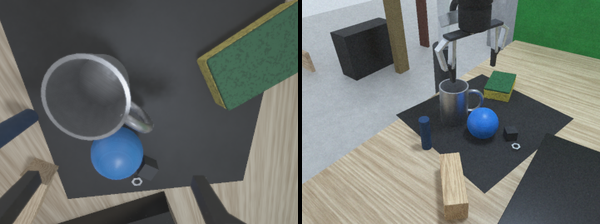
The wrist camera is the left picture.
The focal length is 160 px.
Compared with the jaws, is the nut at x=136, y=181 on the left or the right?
right
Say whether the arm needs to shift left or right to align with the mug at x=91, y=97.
left
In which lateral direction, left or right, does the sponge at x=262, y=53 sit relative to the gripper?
right
